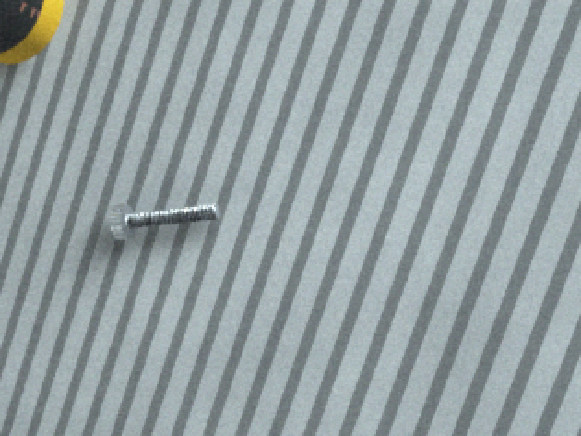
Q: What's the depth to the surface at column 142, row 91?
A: approx. 339 mm
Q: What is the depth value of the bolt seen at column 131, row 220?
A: approx. 325 mm
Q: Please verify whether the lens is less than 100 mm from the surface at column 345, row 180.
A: no
